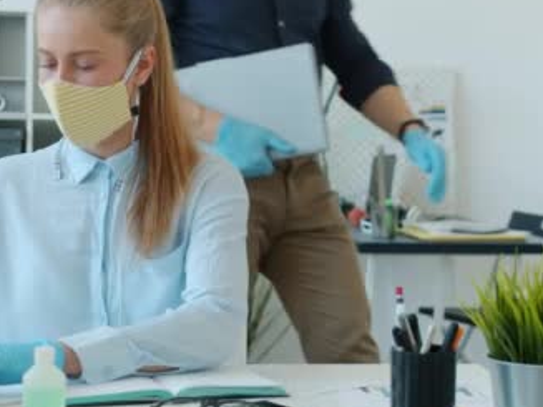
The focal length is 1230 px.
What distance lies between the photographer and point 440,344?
1.28 meters

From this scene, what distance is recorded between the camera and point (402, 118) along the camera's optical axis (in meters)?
2.72

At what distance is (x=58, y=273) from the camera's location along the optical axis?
67.4 inches

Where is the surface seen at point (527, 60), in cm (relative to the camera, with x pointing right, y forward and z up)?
(98, 476, 55)

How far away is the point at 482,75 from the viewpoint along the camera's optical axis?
473 centimetres

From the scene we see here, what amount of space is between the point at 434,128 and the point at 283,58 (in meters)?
2.22

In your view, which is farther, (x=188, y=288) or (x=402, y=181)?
(x=402, y=181)

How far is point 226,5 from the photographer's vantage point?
2.58 metres

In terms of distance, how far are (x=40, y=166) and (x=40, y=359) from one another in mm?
580

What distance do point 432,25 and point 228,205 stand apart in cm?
310

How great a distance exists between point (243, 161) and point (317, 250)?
24 cm

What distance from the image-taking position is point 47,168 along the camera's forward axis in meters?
1.78

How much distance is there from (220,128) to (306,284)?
0.37m

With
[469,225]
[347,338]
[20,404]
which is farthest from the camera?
[469,225]

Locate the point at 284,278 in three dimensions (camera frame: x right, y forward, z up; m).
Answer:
(0.03, 2.58, -0.16)

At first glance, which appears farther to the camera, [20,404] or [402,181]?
[402,181]

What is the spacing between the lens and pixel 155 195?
1729 millimetres

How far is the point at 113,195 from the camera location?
1.73 metres

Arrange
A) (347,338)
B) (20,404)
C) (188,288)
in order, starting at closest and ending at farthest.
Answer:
(20,404), (188,288), (347,338)

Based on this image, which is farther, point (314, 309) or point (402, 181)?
point (402, 181)

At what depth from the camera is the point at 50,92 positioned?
1740 millimetres

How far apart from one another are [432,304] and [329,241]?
180 centimetres

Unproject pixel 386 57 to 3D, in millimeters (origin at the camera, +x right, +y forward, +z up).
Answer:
(432, 4656, 551)
